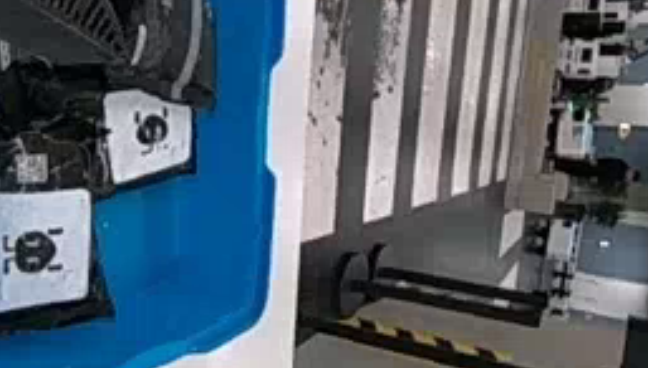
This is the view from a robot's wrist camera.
The 3D distance between point [102, 205] and point [255, 273] comes to 12.2 centimetres.
The range from the camera to point [555, 331] is 262.5 centimetres.
The direct distance between point [255, 286] and point [61, 134] works out to 19.5 centimetres.
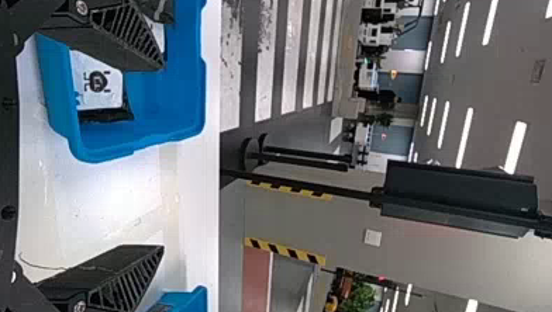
The 3D distance between point [527, 127] and point [216, 62] comes to 413.7 centimetres.
The range from the camera to point [237, 252] is 283.2 centimetres.
The direct distance between point [237, 252] and point [371, 59] works out to 794.6 centimetres.
